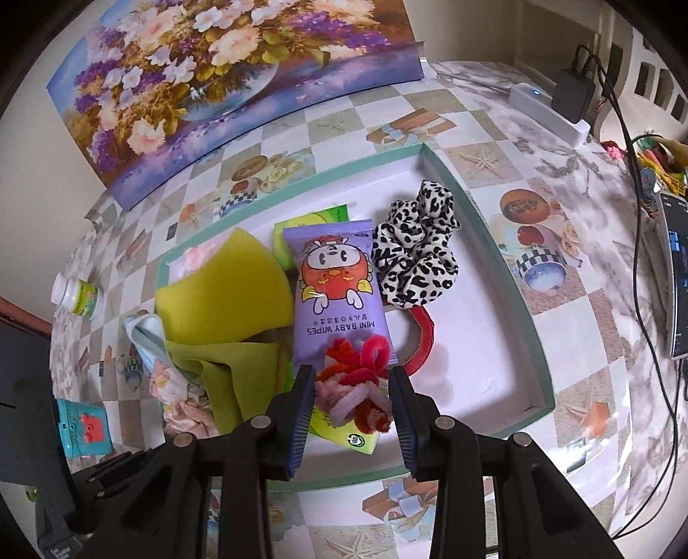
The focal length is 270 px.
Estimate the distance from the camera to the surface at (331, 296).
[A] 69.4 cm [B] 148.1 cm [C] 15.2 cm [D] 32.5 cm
[C] 15.2 cm
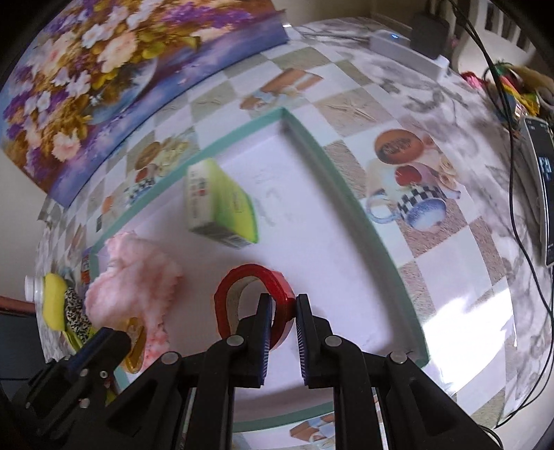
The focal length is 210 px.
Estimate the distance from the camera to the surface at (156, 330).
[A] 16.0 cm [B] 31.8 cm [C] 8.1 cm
[A] 16.0 cm
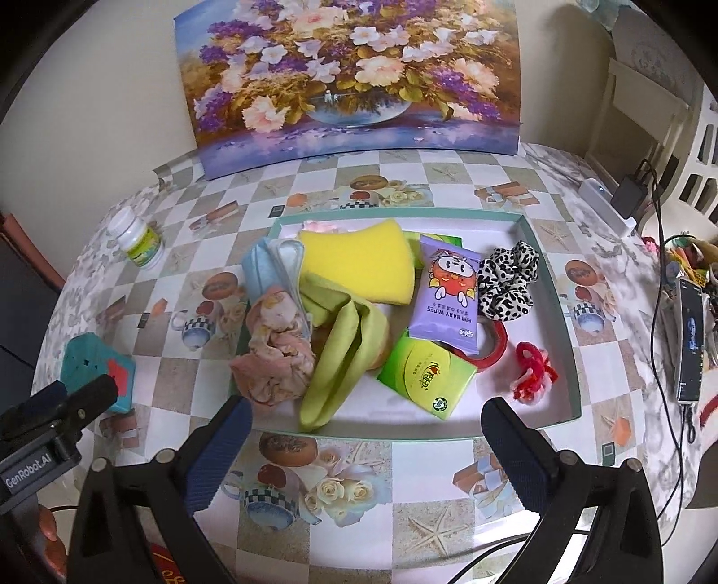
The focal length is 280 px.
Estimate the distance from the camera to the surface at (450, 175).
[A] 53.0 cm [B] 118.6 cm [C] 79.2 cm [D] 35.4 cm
[D] 35.4 cm
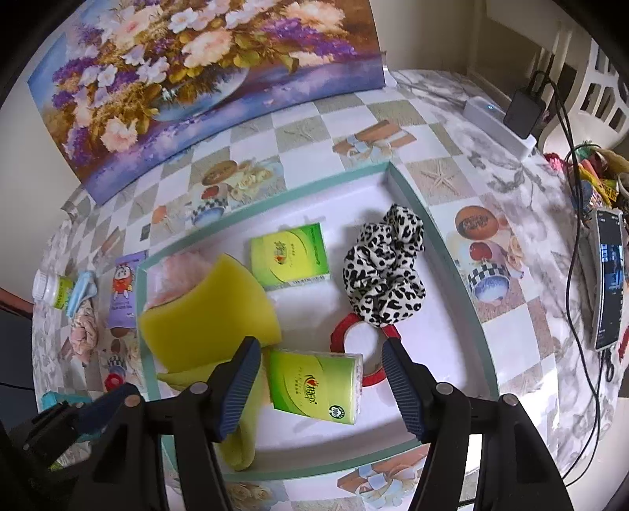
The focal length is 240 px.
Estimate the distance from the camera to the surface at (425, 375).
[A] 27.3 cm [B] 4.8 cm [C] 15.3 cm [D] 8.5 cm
[D] 8.5 cm
